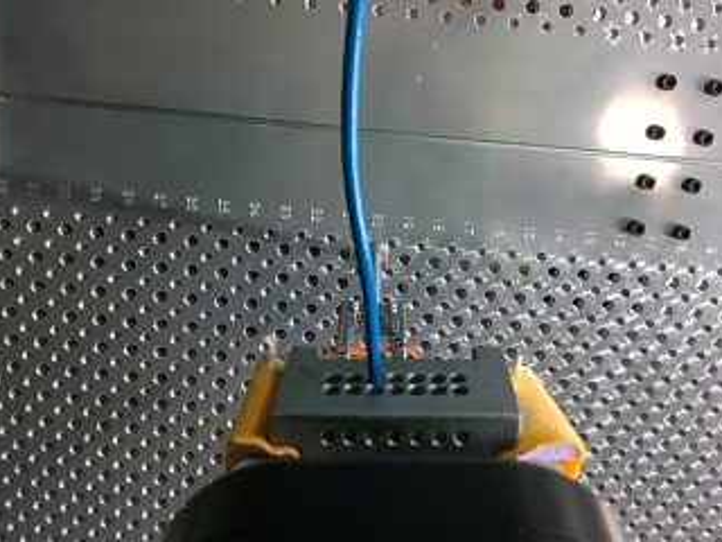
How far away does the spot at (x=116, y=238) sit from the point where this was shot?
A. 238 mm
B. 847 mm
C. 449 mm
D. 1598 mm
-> C. 449 mm
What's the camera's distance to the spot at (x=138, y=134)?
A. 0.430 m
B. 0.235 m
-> A. 0.430 m
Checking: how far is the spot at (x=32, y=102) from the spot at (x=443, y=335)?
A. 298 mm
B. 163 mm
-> A. 298 mm
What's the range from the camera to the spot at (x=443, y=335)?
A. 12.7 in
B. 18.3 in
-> B. 18.3 in
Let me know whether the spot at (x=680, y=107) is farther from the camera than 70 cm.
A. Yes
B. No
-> B. No
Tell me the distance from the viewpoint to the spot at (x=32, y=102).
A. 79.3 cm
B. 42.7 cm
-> B. 42.7 cm
